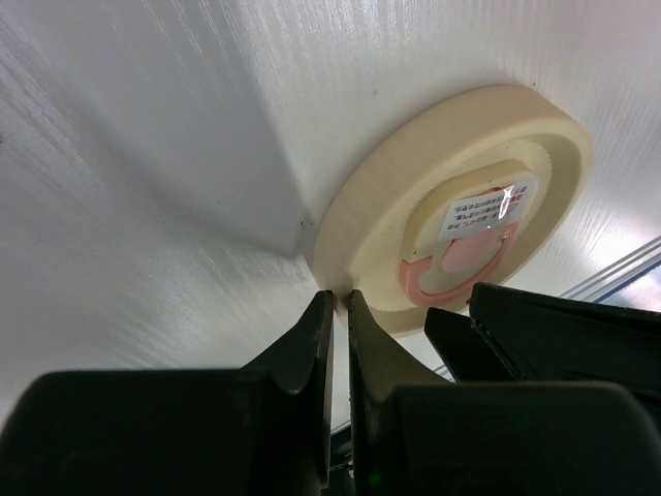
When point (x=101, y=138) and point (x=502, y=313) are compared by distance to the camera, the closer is point (x=101, y=138).
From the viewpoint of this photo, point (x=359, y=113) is 0.11 m away.
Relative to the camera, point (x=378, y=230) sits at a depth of 0.13 m.
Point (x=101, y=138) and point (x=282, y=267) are 0.07 m apart.
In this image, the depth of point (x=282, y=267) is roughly 0.14 m.
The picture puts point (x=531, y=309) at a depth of 0.13 m.
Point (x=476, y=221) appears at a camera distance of 0.15 m.
